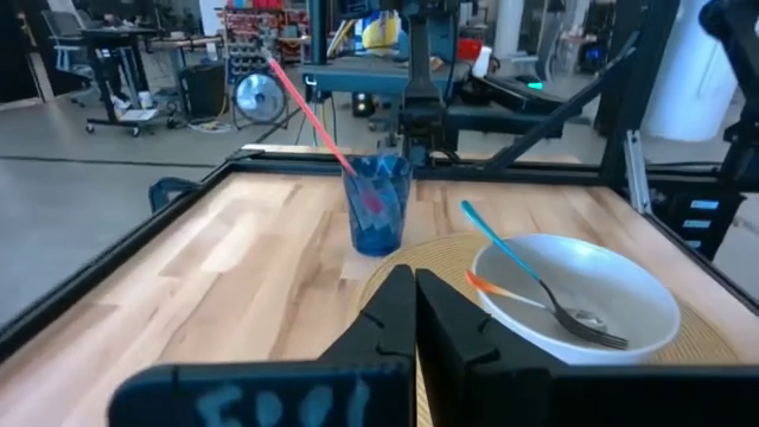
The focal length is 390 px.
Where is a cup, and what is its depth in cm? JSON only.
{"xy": [381, 182], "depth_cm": 44.3}
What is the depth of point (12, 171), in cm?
306.9
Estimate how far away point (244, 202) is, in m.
0.64
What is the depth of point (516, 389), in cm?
4.6
